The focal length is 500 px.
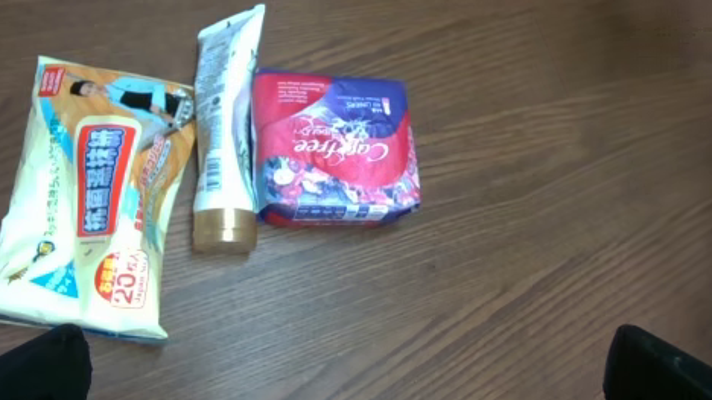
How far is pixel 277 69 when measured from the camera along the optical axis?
463 millimetres

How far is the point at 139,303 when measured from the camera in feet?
1.073

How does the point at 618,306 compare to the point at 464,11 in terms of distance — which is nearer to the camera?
the point at 618,306

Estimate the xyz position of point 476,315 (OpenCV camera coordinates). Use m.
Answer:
(0.106, 0.102, 0.445)

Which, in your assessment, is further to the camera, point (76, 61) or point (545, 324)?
point (545, 324)

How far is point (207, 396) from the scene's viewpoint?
36.0 centimetres

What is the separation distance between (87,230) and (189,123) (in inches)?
4.46

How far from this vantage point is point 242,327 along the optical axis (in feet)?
1.253

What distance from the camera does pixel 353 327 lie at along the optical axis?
16.08 inches

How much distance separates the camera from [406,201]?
0.396 m

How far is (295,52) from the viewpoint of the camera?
475 millimetres

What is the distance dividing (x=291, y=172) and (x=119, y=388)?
194mm

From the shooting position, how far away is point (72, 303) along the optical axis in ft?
1.044

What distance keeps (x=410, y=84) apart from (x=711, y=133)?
0.401 metres

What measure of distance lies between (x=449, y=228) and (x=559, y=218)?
0.125 m

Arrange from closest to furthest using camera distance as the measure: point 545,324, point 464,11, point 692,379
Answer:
point 692,379
point 545,324
point 464,11

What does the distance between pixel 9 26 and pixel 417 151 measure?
0.376 m

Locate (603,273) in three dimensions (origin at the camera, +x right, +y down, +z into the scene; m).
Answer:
(0.245, 0.072, 0.500)

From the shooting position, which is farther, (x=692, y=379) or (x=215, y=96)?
(x=215, y=96)

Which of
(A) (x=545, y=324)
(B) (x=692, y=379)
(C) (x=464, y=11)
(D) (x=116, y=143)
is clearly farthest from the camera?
(C) (x=464, y=11)

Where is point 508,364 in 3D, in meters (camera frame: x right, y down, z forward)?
(0.132, 0.142, 0.439)

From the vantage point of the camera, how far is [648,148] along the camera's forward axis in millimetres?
575

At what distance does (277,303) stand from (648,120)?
1.595ft
